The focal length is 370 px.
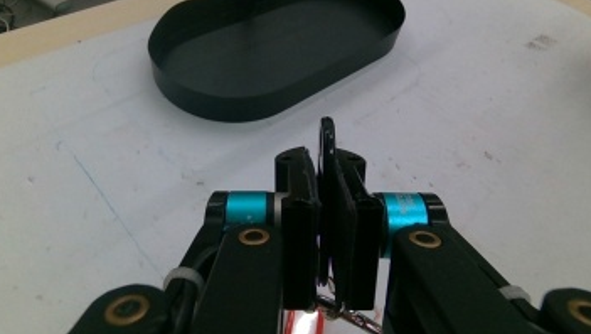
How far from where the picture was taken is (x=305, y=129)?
0.323m

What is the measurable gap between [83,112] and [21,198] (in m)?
0.087

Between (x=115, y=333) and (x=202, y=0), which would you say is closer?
(x=115, y=333)

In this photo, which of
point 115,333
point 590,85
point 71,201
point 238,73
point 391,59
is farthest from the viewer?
point 590,85

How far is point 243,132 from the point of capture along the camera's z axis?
31.0 centimetres

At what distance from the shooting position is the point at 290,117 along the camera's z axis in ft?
1.077

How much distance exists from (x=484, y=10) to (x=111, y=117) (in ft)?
1.604

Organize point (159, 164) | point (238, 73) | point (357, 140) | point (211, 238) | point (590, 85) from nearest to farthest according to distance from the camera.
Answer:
point (211, 238) → point (159, 164) → point (357, 140) → point (238, 73) → point (590, 85)

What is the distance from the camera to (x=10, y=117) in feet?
0.931

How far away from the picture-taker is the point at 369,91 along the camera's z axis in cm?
36.5

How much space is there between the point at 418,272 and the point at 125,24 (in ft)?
1.434

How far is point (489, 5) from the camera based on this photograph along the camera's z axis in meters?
0.513

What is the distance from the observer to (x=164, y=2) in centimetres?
43.8

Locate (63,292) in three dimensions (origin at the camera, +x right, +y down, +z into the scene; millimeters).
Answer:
(-140, 76, 214)

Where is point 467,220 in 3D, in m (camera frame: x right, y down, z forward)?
(0.134, 0.041, 0.291)

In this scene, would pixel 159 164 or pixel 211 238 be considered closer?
pixel 211 238

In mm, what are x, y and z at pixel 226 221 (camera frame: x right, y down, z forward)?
(-16, 13, 86)

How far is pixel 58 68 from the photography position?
1.059 feet

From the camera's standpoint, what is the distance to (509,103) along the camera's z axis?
0.387 meters

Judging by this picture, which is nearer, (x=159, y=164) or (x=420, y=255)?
(x=420, y=255)

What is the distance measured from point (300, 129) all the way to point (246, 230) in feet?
0.831

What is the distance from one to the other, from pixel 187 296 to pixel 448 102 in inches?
14.43
